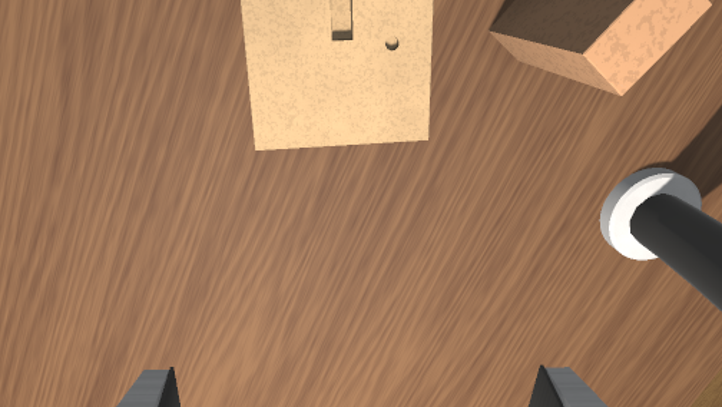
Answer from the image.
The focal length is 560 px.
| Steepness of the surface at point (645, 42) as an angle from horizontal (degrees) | 0 |
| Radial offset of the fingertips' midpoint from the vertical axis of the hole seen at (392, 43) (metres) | 0.08 |
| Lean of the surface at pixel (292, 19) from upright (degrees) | 90 |
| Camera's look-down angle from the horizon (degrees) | 67 |
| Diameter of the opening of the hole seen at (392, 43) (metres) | 0.01 |
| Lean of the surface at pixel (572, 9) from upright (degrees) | 0 |
